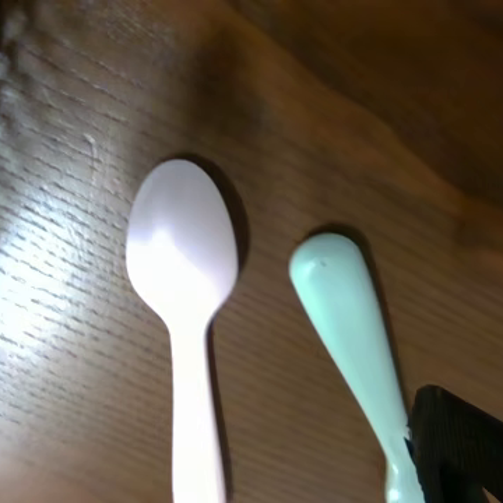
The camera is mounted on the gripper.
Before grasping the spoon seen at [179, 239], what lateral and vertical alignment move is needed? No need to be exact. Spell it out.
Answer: left: four millimetres, up: sixteen millimetres
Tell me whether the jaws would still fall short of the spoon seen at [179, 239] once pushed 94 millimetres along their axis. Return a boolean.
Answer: false
